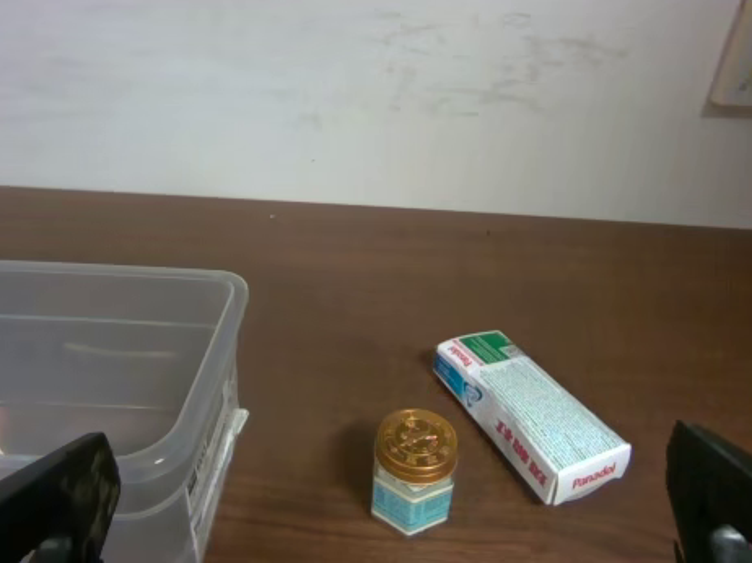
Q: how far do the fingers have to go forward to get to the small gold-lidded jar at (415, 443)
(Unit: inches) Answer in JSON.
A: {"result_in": 5}
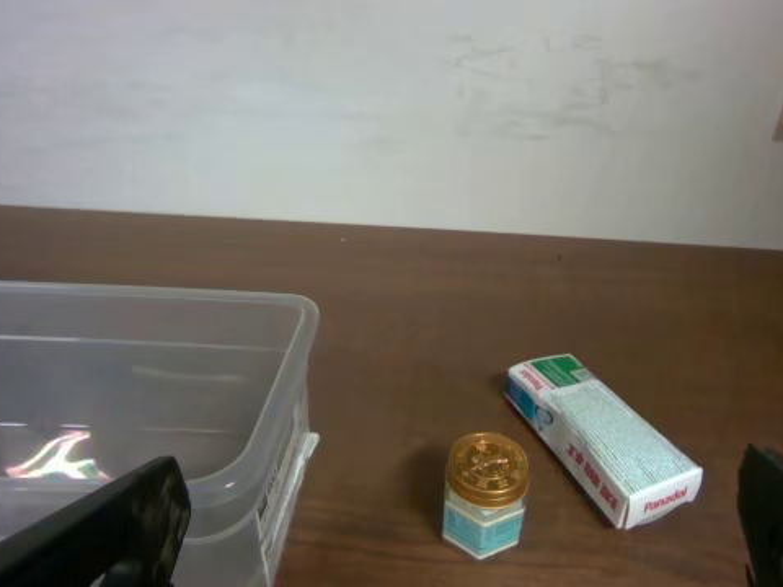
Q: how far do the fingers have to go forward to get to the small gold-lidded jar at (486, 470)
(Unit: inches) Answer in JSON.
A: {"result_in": 5}
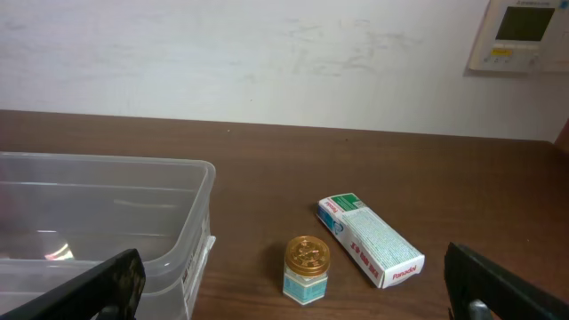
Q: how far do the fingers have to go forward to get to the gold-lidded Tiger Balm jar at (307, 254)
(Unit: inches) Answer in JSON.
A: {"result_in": 5}
